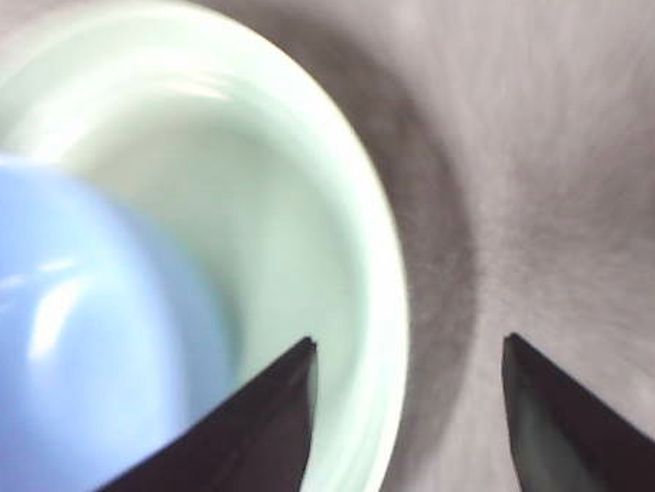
Do you know how far the fingertips are from the bowl at column 65, row 334 in centimeters? Roughly is fine. Leave out the unit. 15
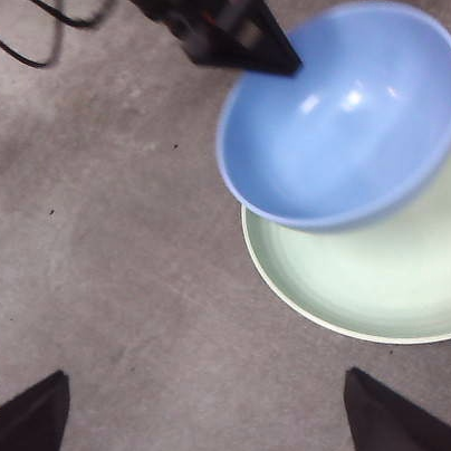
Do you know how far the fingertips are from the blue bowl at column 343, row 111 in centimeters? Roughly is fine. Leave out the unit. 25
